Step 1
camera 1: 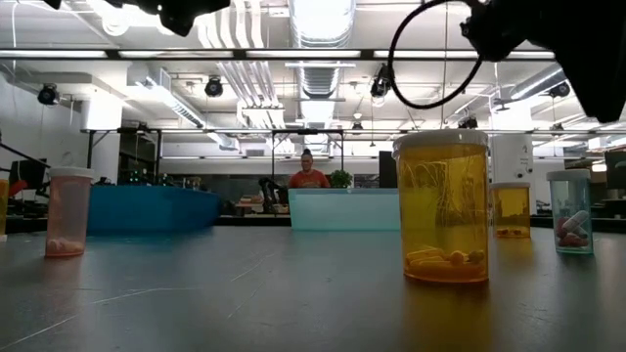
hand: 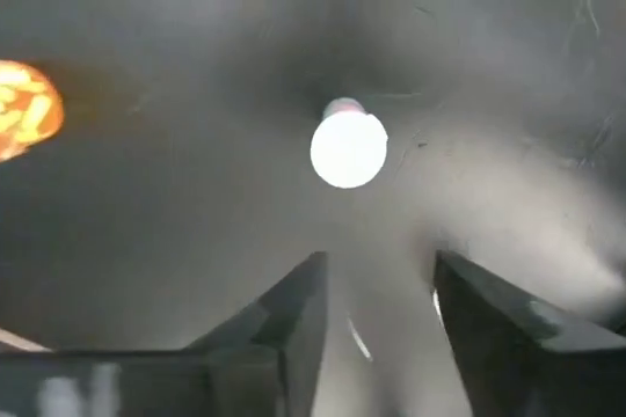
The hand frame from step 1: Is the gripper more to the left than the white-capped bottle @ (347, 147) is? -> no
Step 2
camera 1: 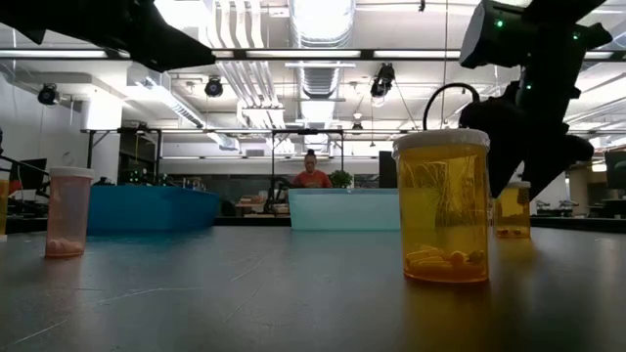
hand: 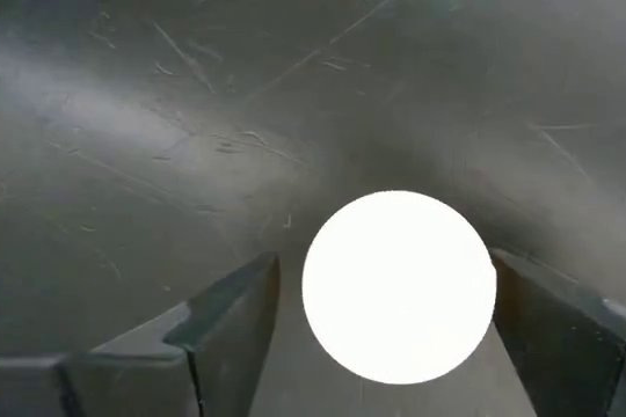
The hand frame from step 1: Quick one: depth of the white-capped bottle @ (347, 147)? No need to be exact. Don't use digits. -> thirteen centimetres
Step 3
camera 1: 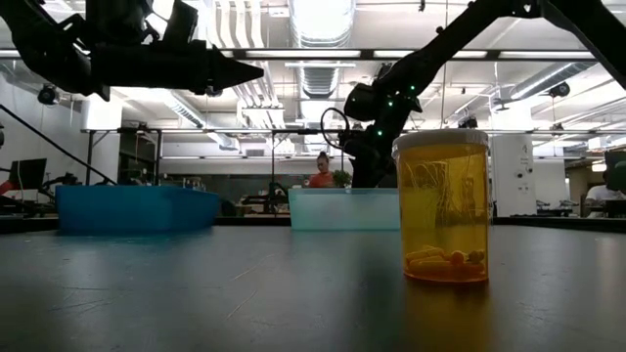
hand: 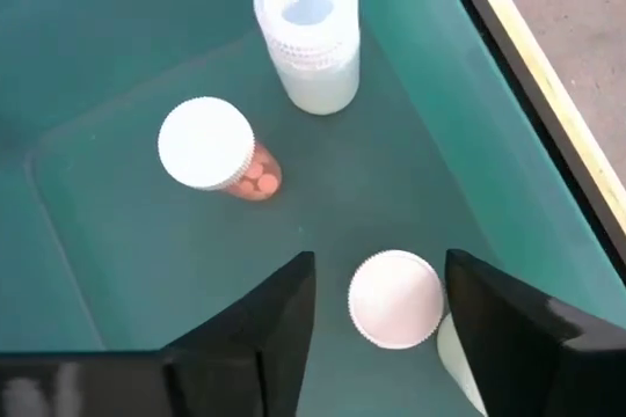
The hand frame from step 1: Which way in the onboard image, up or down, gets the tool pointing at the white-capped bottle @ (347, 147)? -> up
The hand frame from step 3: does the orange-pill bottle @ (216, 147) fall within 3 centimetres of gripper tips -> no
